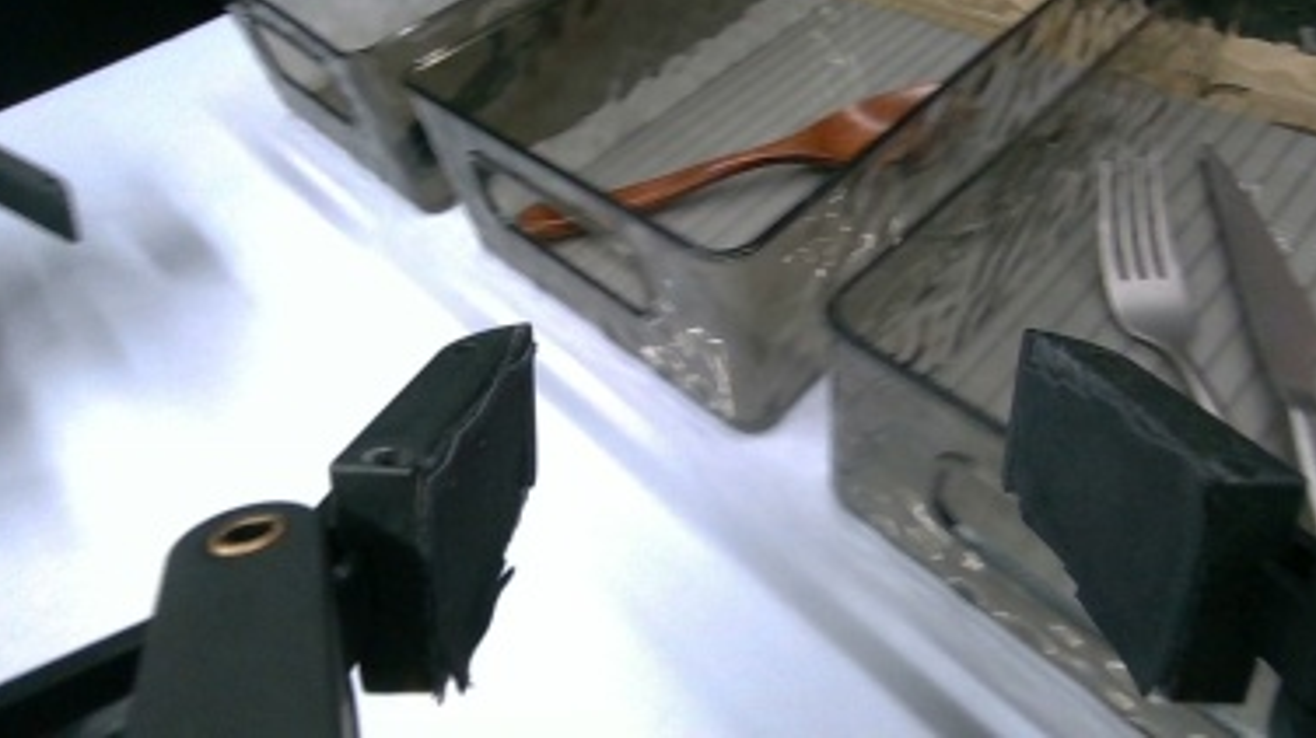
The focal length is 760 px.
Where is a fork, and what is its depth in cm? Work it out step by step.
Position in the image: (1153, 309)
Opposite edges: (1111, 300), (1186, 282)
Span in the image = √((1186 - 1111)² + (300 - 282)²) = 77 px
True span ≈ 2.5 cm
Depth = focal length × true span / span in the image = 760 × 2.5 / 77 = 24.7 cm
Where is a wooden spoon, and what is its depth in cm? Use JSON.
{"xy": [841, 134], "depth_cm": 30.0}
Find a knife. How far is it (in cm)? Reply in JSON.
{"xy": [1293, 341], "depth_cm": 22.5}
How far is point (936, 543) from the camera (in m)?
0.180
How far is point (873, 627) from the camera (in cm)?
18.9
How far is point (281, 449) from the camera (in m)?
0.254
